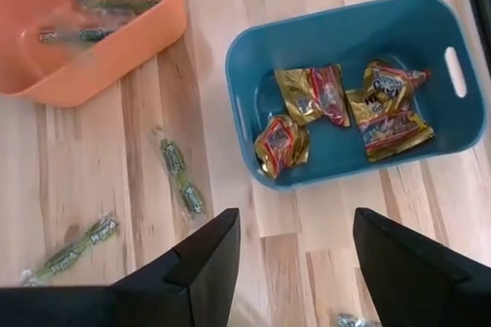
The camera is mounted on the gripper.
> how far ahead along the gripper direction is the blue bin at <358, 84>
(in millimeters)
258mm
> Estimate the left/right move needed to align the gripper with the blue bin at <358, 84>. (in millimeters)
83mm to the right
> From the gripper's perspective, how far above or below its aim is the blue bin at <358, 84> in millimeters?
20mm up
